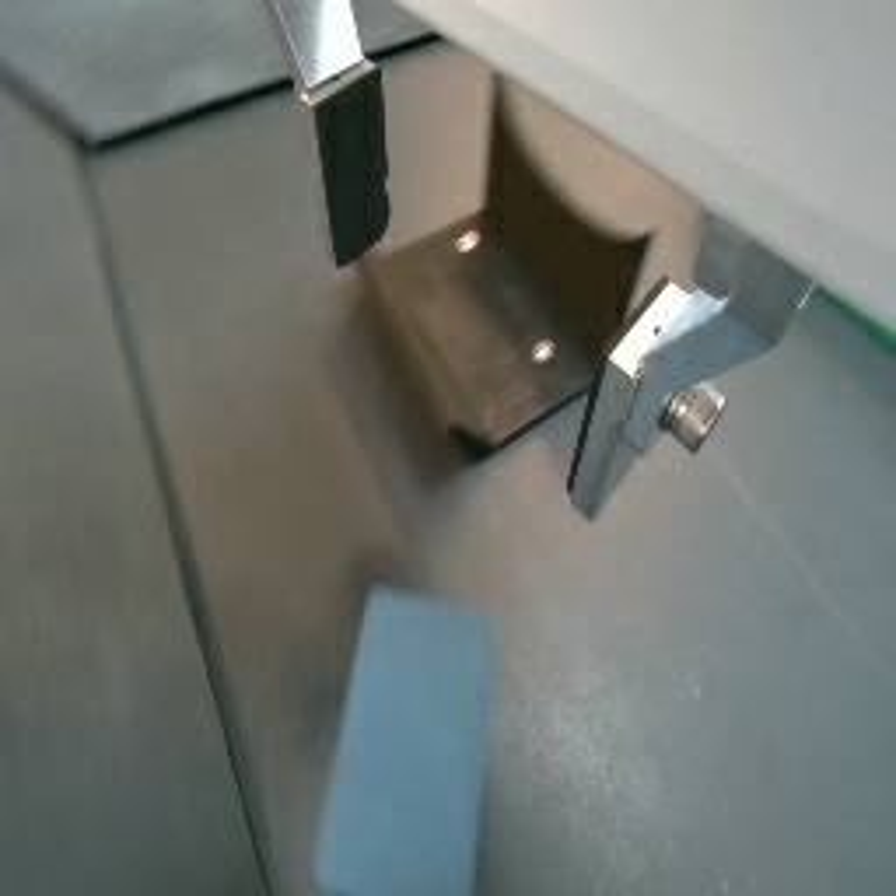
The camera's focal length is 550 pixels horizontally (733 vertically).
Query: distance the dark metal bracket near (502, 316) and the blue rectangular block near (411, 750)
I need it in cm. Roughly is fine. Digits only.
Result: 22
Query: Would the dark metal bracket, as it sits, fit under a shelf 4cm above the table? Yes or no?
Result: No
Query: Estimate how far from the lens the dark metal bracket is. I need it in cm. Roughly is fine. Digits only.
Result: 31
